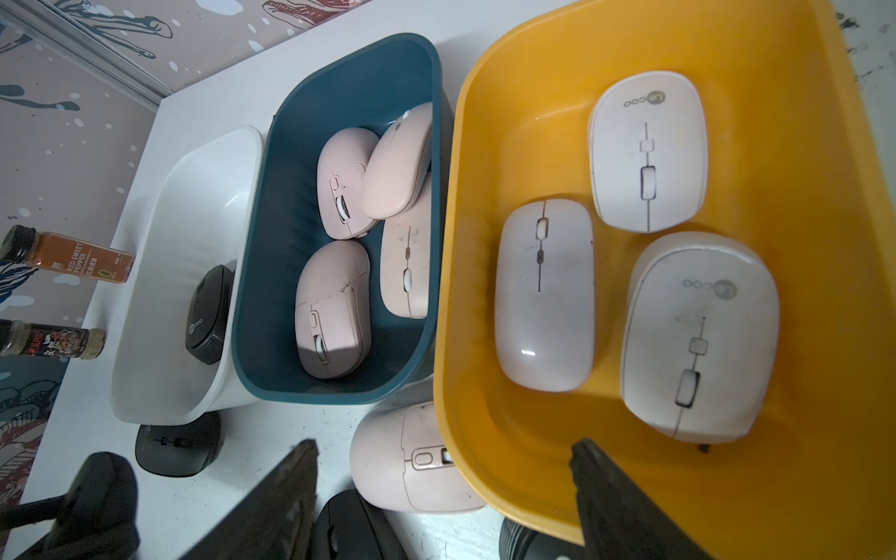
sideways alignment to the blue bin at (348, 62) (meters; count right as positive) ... -0.08
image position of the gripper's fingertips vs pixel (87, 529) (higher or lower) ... higher
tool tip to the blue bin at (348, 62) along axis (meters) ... 0.24
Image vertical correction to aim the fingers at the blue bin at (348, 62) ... up
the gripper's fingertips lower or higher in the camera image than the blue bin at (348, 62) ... lower
